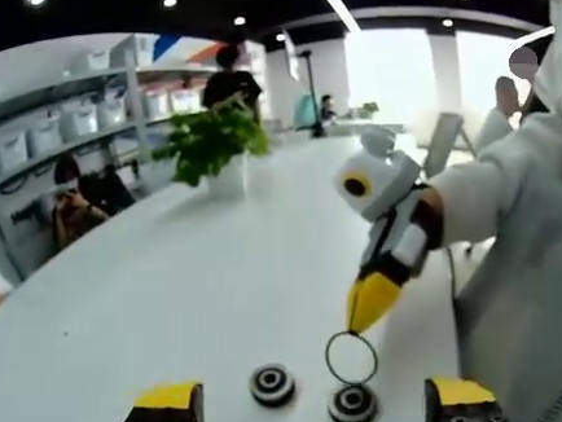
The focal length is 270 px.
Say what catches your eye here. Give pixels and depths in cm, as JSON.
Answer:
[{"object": "wheel", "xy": [351, 403], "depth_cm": 17.8}]

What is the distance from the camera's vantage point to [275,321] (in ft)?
1.04

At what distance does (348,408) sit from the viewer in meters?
0.17

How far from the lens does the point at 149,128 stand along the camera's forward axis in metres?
2.67

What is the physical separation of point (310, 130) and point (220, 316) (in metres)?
1.91

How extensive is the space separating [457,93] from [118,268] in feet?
17.46

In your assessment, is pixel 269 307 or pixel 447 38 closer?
pixel 269 307

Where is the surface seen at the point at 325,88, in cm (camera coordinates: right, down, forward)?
(78.1, -234.2, 481.0)

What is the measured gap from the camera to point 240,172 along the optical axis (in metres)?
0.86

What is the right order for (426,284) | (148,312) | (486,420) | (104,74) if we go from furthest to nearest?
(104,74), (148,312), (426,284), (486,420)

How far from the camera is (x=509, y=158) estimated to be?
9.55 inches

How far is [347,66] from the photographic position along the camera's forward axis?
4500 millimetres

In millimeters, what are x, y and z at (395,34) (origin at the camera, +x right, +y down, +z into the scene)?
(1915, -3308, 3928)

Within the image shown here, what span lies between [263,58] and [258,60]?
219 millimetres

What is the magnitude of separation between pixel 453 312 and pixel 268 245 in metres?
0.34

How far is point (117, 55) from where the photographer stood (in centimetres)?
191.4

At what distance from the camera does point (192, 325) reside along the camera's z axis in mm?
336

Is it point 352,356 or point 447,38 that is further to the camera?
point 447,38
